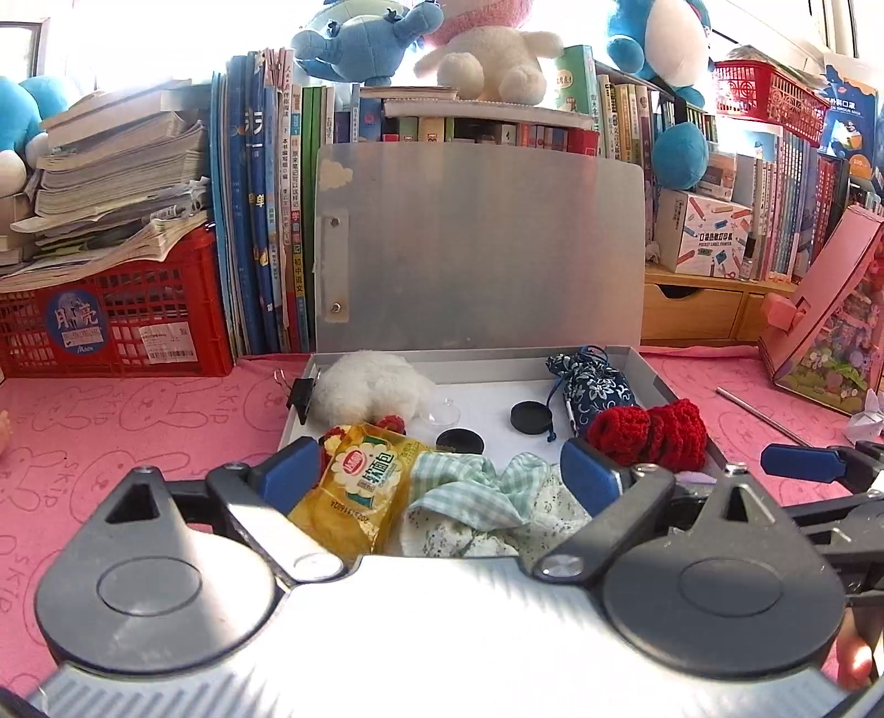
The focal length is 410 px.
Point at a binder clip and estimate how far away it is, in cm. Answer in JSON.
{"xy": [301, 392], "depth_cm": 29.0}
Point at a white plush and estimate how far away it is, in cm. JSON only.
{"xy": [370, 386], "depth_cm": 29.7}
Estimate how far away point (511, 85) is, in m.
0.343
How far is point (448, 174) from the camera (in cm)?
34.7
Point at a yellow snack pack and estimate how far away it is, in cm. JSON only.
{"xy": [359, 486], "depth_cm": 19.6}
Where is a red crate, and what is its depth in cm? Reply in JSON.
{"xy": [111, 326], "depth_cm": 32.3}
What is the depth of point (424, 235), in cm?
35.8
